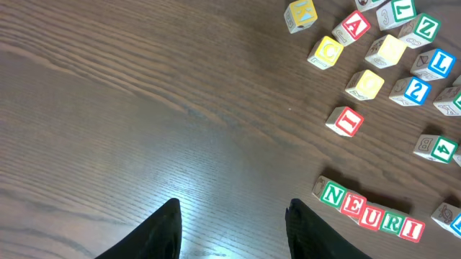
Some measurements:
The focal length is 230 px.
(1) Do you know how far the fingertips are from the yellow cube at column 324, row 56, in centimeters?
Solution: about 27.2 cm
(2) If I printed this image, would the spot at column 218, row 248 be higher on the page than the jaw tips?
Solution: no
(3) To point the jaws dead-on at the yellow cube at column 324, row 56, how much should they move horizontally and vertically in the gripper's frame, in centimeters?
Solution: right by 12.0 cm, then up by 2.5 cm
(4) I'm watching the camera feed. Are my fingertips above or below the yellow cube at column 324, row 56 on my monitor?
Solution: below
